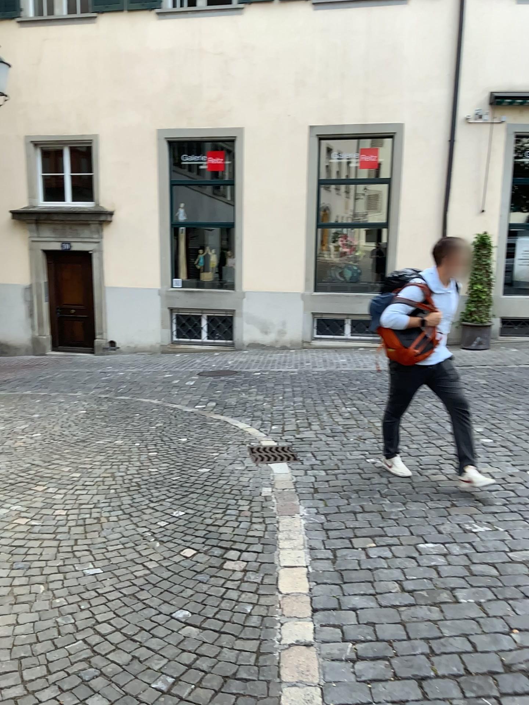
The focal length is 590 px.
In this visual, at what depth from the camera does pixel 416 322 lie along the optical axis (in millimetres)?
3917

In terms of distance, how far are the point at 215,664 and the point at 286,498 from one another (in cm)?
175

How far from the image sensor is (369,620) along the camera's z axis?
2.47m

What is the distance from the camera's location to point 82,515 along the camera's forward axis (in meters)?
3.60

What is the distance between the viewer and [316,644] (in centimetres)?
232

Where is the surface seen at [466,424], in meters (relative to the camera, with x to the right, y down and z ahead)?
(1.40, 0.50, 4.06)

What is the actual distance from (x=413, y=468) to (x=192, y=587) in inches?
85.9

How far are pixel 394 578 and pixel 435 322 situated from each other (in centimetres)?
185

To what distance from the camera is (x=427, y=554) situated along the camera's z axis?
3063 millimetres

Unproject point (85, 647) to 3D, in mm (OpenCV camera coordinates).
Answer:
(-700, 1154, 2299)

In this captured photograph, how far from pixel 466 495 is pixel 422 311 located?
1249 millimetres

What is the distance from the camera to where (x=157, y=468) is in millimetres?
4525

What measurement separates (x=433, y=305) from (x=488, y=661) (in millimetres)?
2327

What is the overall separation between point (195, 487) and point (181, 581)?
1321 mm

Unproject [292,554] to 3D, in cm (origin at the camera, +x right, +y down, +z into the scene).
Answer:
(15, 107, 311)

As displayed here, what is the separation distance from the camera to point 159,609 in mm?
2573

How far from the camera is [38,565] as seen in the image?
2.95 metres

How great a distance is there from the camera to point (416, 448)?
15.8ft
